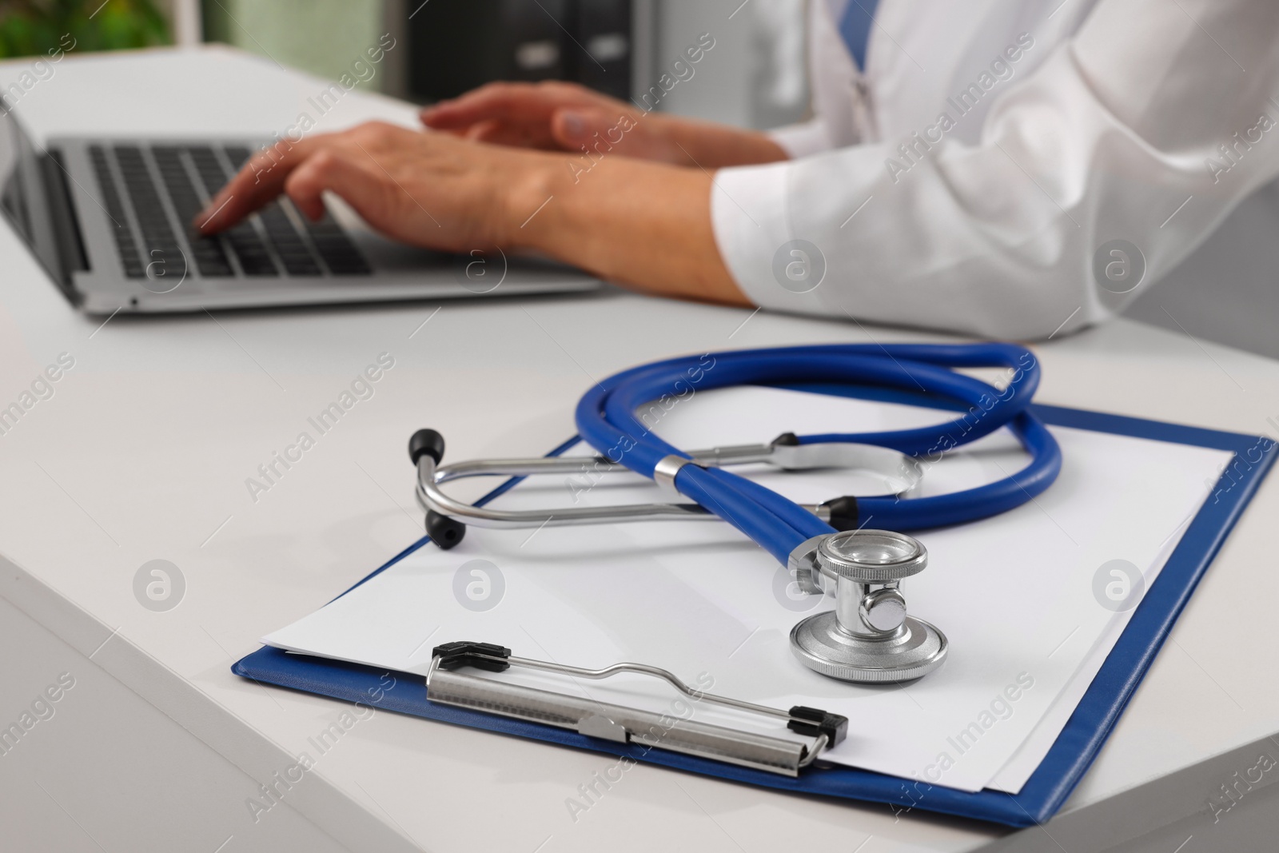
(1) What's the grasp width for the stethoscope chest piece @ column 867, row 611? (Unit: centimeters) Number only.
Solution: 4.2
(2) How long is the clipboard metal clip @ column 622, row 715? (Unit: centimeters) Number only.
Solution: 10.8
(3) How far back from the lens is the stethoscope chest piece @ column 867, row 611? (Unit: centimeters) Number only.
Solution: 48.1
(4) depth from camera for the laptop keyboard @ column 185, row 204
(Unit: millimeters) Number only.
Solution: 924
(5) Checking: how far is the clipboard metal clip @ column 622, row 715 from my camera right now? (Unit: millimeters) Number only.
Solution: 465
